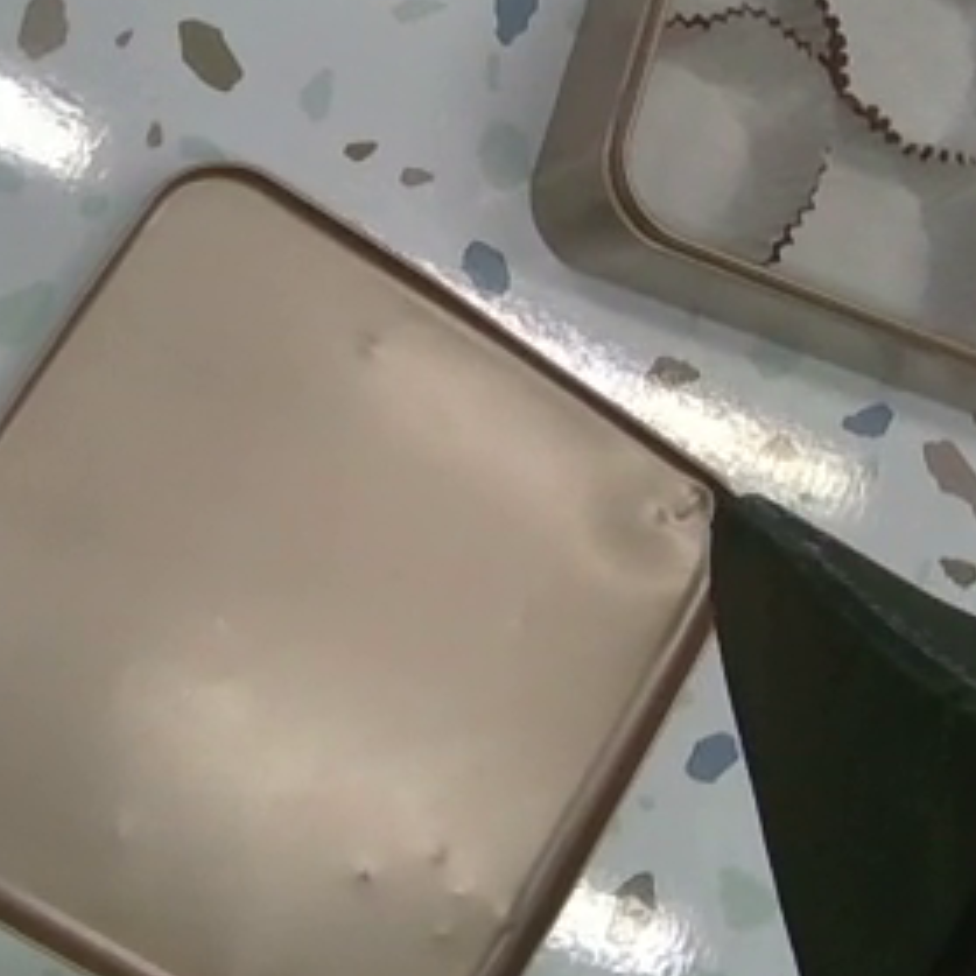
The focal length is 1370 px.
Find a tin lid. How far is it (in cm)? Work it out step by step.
Position in the image: (313, 627)
Edges: (95, 973), (486, 322)
Span in the image = √((486 - 95)² + (973 - 322)²) = 759 px
Actual span ≈ 18.8 cm
Distance from the camera = focal length · actual span / span in the image = 1370 · 18.8 / 759 = 33.9 cm
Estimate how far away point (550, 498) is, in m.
0.36
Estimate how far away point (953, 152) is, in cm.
37.0
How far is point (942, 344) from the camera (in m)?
0.33
